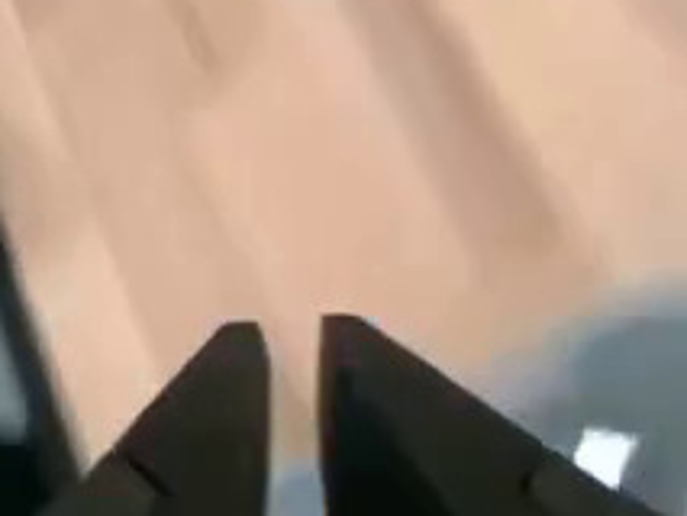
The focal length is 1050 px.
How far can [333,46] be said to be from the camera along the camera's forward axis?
31.6 centimetres

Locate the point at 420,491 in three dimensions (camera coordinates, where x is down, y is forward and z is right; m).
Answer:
(0.016, 0.075, 0.005)

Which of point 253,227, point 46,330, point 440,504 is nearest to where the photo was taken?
point 440,504

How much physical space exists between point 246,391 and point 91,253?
293 mm

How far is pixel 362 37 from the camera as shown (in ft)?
1.021

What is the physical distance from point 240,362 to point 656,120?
0.658 ft

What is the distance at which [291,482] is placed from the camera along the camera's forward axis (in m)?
0.319

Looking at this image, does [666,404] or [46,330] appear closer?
[666,404]

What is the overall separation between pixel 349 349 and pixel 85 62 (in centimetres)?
30.1

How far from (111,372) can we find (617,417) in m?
0.171

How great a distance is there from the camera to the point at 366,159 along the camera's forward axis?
1.017 ft

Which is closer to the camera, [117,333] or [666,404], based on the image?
[666,404]

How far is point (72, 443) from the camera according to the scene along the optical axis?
0.371 metres

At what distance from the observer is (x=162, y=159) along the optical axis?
1.149 feet

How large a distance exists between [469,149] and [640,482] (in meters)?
0.095

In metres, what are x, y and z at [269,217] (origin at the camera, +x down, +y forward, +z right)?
(-0.013, 0.327, -0.024)

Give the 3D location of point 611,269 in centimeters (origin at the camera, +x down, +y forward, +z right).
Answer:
(0.2, 27.3, 6.5)

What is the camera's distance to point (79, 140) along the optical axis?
0.371 meters

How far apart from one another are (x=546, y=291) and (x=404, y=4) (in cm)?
9.2

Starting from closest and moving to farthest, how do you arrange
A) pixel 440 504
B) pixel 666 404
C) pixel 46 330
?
pixel 440 504 → pixel 666 404 → pixel 46 330

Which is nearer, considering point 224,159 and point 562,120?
point 562,120

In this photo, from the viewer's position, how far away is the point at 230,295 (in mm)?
333

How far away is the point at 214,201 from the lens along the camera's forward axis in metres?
0.338
